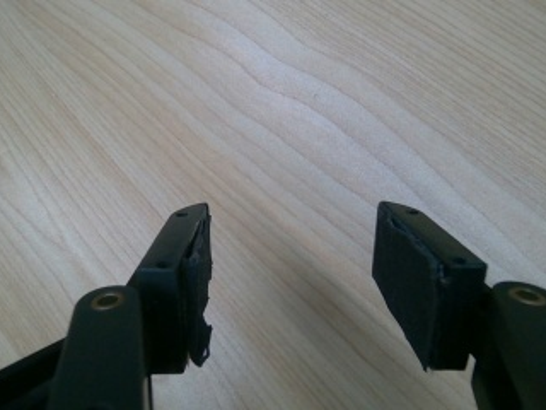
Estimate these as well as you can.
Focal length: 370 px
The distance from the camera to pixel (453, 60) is 16.0 centimetres.
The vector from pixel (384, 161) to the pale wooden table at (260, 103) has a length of 5.8 centimetres.
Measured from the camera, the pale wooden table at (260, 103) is 16.0 centimetres away.
